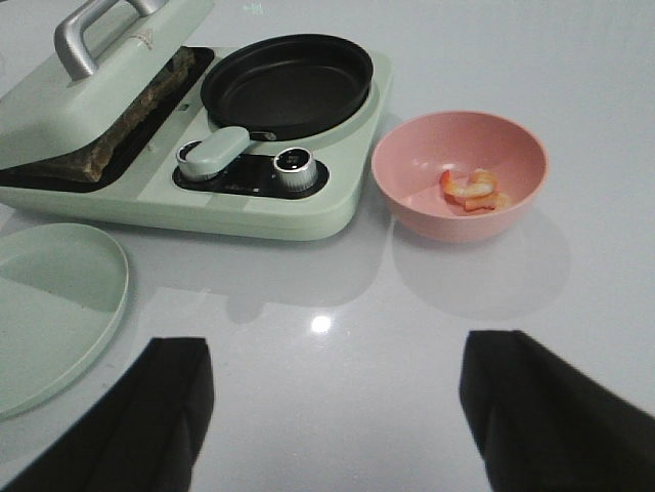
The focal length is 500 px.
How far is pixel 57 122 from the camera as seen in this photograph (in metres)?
0.37

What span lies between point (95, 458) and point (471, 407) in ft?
0.23

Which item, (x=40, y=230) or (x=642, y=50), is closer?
(x=40, y=230)

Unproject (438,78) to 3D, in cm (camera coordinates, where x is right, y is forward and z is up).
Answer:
(13.2, 58.6, 18.0)

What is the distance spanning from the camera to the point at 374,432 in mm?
316

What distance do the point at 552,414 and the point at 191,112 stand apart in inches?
18.32

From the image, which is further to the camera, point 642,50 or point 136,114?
point 642,50

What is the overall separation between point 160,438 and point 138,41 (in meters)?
0.42

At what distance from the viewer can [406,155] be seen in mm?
435

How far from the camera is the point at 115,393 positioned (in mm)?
83

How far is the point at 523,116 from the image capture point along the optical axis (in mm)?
515

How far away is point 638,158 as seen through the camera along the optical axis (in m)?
0.45

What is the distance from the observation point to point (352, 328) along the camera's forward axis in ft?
1.21

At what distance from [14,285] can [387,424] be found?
1.104ft

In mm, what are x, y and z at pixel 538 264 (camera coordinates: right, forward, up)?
(163, 386, -23)

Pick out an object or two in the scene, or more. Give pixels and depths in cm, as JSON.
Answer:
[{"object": "pink bowl", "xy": [461, 220], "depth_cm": 35.0}, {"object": "shrimp", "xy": [473, 191], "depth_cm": 40.8}]

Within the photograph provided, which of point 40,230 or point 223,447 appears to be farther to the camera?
point 40,230

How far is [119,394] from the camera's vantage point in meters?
0.08
